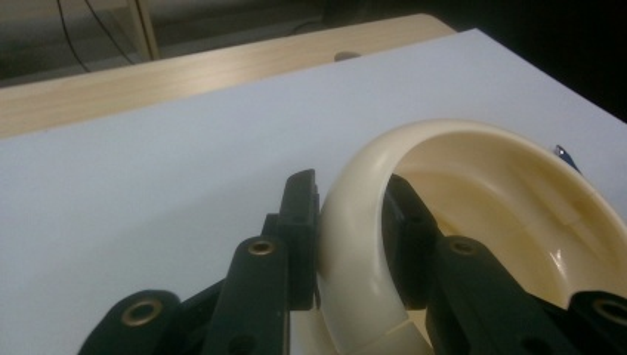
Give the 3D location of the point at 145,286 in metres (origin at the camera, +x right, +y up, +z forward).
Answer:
(-0.109, -0.070, 0.207)

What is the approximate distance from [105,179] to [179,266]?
0.098 metres

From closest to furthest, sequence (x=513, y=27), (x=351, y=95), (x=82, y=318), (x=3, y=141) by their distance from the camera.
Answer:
1. (x=82, y=318)
2. (x=3, y=141)
3. (x=351, y=95)
4. (x=513, y=27)

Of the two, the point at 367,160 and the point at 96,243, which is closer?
the point at 367,160

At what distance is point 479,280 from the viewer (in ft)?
0.186

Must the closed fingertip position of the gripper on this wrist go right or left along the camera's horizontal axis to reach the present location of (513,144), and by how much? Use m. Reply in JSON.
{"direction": "right", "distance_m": 0.053}

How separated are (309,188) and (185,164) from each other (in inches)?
8.23

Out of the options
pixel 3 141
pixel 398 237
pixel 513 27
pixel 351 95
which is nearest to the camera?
pixel 398 237

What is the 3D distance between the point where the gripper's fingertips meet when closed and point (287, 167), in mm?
176

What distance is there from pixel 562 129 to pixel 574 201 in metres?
0.377

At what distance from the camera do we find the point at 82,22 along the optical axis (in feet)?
4.863

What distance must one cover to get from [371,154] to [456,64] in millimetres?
430

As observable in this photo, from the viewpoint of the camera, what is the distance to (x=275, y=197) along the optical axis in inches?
10.43

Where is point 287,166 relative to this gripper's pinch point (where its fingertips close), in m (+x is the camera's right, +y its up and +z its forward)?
(-0.033, 0.018, 0.173)

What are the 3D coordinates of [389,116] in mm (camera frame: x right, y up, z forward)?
(83, 68, 353)

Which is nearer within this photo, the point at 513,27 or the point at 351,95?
the point at 351,95

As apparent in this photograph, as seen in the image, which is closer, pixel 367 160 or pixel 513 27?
pixel 367 160

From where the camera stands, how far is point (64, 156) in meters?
0.257

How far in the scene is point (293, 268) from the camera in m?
0.074

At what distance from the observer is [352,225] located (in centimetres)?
7.6

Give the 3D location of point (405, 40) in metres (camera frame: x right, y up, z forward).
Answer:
(0.147, 0.218, 0.509)

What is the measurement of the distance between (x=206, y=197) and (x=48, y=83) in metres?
0.239

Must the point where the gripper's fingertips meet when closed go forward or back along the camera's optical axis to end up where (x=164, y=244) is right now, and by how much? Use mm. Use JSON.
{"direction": "forward", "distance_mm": 112}

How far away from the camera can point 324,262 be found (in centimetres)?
7.8

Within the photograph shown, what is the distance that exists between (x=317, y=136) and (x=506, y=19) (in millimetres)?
558

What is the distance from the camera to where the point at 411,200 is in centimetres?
8.1

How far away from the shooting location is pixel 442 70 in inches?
16.94
